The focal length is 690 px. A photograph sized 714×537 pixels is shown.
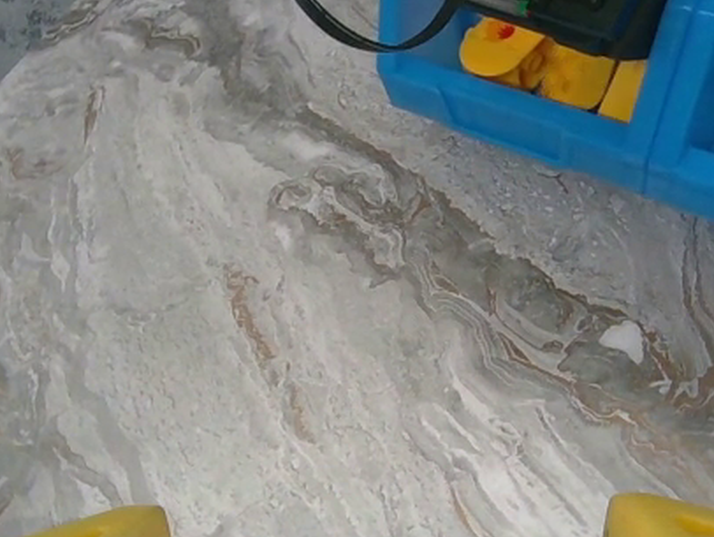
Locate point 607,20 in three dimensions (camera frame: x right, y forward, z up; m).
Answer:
(0.091, 0.246, 0.090)

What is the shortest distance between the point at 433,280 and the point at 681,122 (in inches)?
5.74

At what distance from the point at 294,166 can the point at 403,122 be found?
0.242 ft

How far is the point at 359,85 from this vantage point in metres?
0.45

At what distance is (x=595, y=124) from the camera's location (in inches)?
12.38

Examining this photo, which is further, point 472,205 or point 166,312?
point 166,312

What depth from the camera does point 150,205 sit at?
18.06 inches

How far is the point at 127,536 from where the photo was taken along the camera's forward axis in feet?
0.27

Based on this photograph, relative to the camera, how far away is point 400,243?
15.23 inches

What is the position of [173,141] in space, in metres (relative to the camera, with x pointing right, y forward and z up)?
(-0.127, 0.478, 0.087)

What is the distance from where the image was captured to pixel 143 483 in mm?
372

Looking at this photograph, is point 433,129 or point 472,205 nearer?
point 472,205

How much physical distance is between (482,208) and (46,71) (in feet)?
1.27

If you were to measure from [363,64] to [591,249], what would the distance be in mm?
200

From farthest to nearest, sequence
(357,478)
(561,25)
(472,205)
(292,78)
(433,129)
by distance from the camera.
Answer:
(292,78), (433,129), (472,205), (357,478), (561,25)

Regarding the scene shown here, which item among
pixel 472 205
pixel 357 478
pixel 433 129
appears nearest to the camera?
pixel 357 478

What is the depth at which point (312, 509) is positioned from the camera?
0.34 m

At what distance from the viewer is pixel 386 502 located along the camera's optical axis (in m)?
0.33

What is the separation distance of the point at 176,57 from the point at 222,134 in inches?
3.72

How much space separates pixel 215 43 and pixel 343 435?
31.4 cm

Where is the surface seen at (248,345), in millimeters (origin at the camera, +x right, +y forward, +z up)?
(-61, 388, -43)

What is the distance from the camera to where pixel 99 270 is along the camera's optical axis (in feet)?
1.47

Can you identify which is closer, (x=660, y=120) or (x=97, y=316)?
(x=660, y=120)
